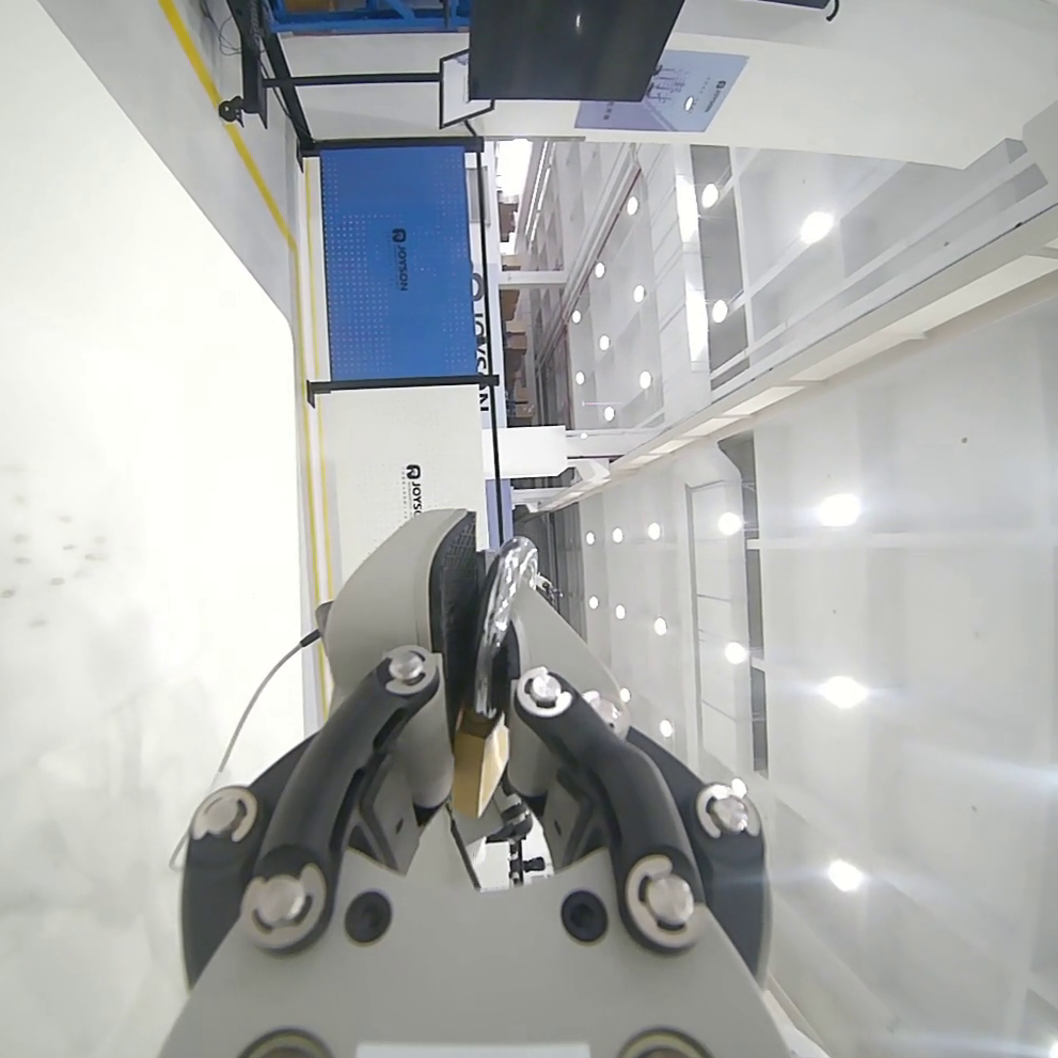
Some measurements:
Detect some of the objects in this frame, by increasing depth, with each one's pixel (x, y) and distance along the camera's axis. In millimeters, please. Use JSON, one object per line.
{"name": "black monitor", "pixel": [581, 50], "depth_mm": 2006}
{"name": "blue partition panel", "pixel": [396, 221], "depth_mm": 3150}
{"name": "ceiling light", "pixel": [818, 224], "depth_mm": 4553}
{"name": "ceiling light", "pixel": [843, 509], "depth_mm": 5125}
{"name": "ceiling light", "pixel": [847, 878], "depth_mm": 5175}
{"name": "ceiling light", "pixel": [843, 692], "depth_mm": 5186}

